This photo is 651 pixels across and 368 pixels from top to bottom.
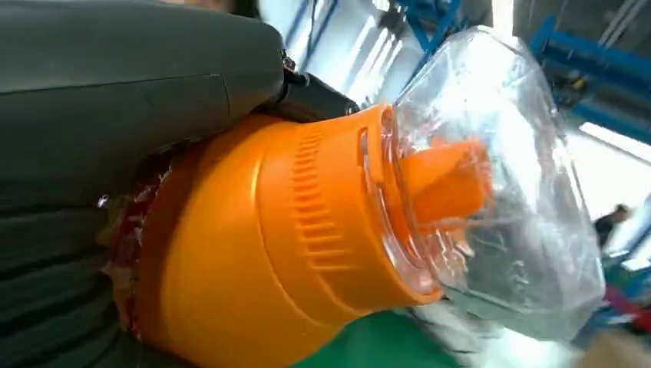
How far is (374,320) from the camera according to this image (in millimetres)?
581

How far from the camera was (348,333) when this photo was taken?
507 millimetres

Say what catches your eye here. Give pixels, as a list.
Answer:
- orange bottle (307, 230)

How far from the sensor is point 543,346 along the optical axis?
85.8cm
